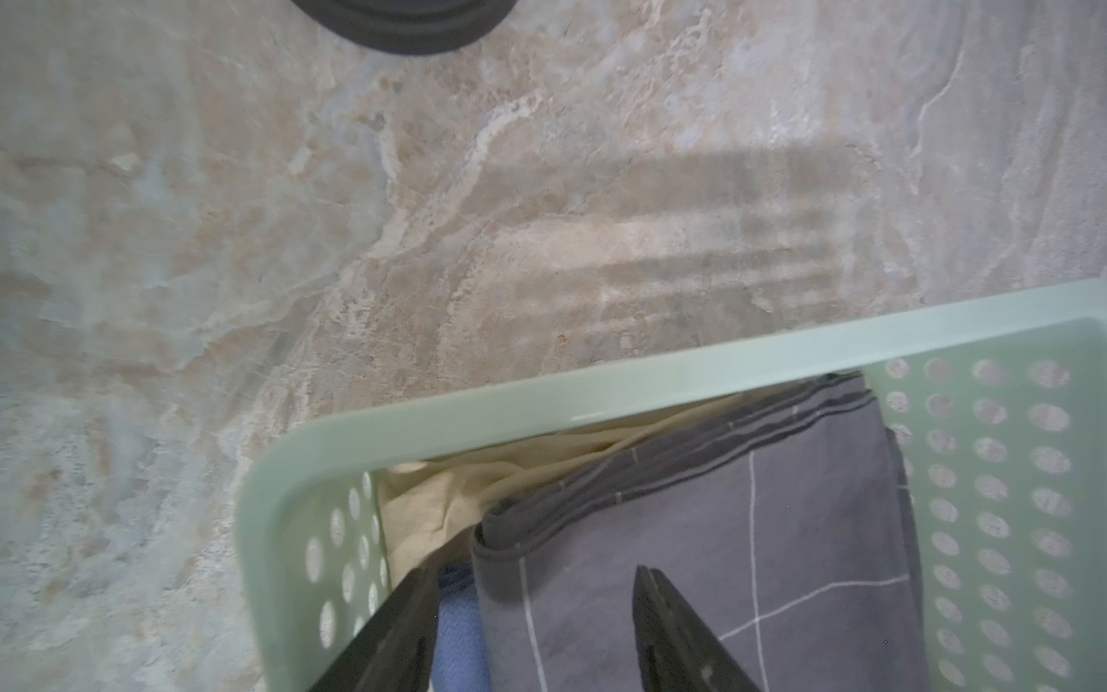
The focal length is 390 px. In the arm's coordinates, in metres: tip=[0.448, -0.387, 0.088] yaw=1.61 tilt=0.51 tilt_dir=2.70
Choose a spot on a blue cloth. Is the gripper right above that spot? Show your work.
Blue cloth: pixel (462, 629)
Going straight down, the gripper lands at: (503, 479)
Gap right in the image ≈ -0.018 m
Gap up in the image ≈ -0.031 m
Image right, in the arm's axes = (cos(yaw), sin(yaw)) = (cos(1.61), sin(1.61)) = (-0.039, 0.999)
Image up, in the arm's axes = (-sin(yaw), cos(yaw)) = (-0.999, -0.039)
Move = gap right * image right + gap up * image up = -0.018 * (-0.039, 0.999) + (-0.031) * (-0.999, -0.039) = (0.032, -0.017) m
Goal = tip + move = (0.448, -0.387) + (0.032, -0.017) = (0.480, -0.404) m
Length of the move = sqrt(0.032^2 + (-0.017)^2) = 0.036 m
Lined up (within 0.02 m)? 0.036 >= 0.02, so no
